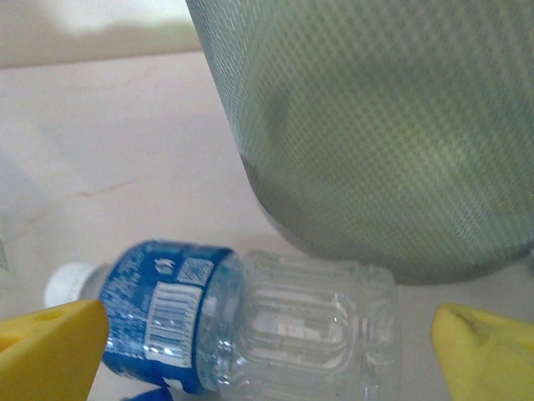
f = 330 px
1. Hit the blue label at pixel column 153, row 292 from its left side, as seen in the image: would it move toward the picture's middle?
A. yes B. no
A
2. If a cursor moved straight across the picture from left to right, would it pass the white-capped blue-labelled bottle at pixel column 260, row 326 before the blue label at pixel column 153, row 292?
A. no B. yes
A
